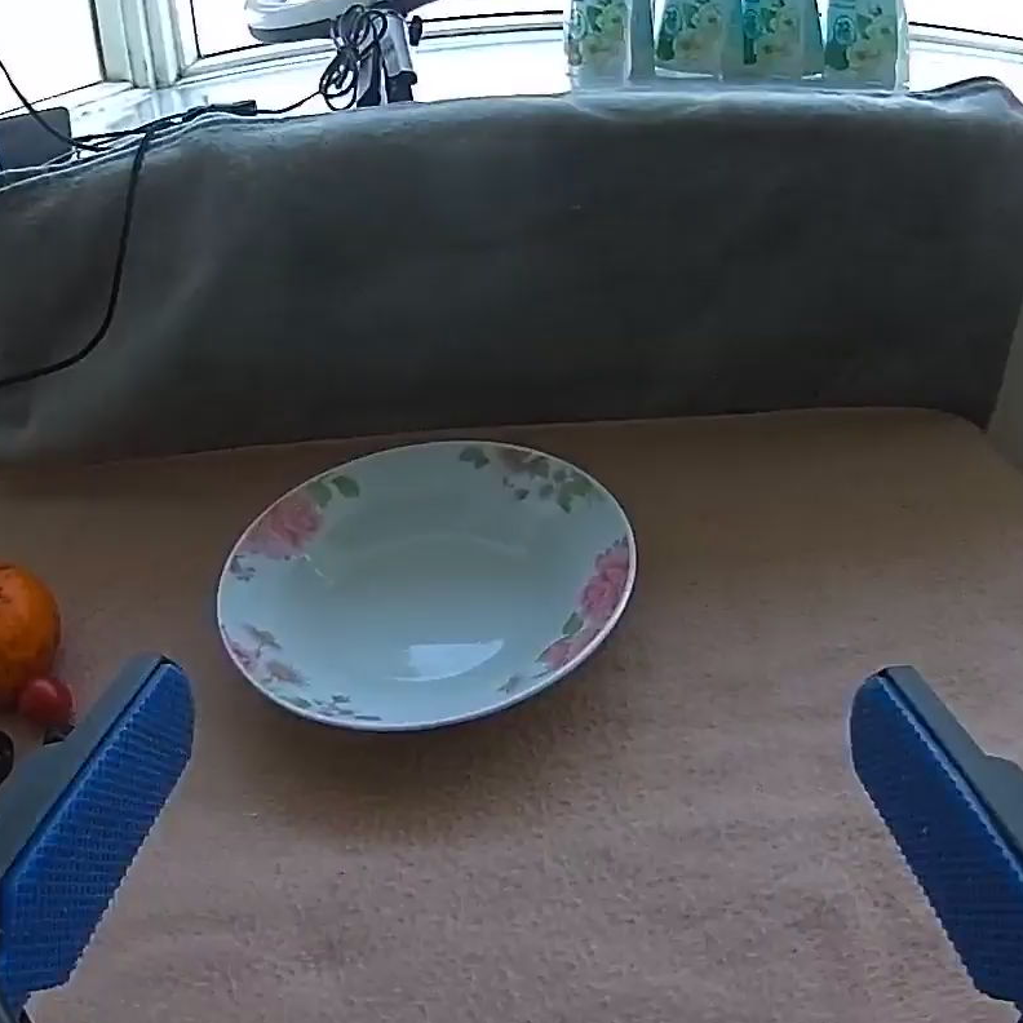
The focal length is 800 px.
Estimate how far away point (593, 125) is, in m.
0.352
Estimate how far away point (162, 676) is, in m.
0.098
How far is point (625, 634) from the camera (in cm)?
32.3
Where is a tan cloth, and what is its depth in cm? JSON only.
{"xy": [587, 992], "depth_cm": 19.2}
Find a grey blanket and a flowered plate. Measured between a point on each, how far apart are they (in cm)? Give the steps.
Grey blanket: at (479, 264), depth ≈ 38.4 cm
Flowered plate: at (429, 584), depth ≈ 35.2 cm
Gap in the image plane ≈ 15.3 cm
Depth gap = 38.4 − 35.2 = 3.2 cm
Distance = √(gap in the image plane² + depth gap²) = √(15.3² + 3.2²) = 15.6 cm
